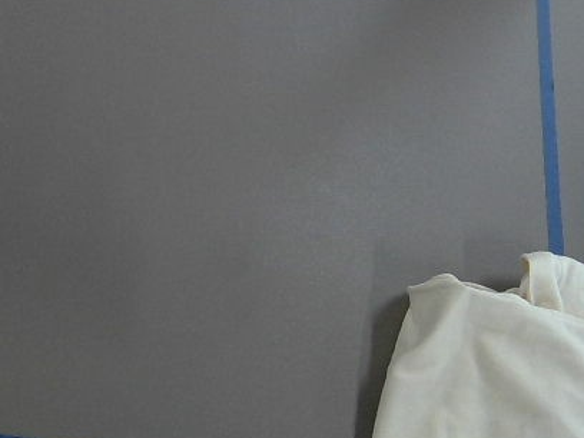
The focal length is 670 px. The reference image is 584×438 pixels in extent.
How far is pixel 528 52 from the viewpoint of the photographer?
0.404 m

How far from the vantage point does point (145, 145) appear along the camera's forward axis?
28.8 cm

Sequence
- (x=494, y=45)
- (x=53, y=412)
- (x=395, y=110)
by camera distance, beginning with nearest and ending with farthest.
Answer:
(x=53, y=412) → (x=395, y=110) → (x=494, y=45)

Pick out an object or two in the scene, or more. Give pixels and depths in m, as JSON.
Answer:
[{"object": "shirt", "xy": [543, 410], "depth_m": 0.301}]

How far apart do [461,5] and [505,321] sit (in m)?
0.192

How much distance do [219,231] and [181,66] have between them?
8.1 centimetres

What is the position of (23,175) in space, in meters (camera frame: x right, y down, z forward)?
(-0.109, -0.018, 0.262)

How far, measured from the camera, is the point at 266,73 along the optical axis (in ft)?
1.065

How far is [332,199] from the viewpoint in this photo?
319 millimetres

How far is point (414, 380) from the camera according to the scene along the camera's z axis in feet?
0.947

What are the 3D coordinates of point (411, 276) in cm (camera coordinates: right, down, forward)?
(5.7, 2.8, 32.5)

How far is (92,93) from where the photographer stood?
0.934ft

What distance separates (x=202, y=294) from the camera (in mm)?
278

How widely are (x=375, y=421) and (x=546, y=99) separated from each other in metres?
0.218

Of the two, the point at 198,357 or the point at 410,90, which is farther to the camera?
the point at 410,90

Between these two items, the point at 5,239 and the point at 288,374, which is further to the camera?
the point at 288,374

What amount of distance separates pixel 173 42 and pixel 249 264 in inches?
4.38

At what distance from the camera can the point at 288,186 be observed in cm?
31.1
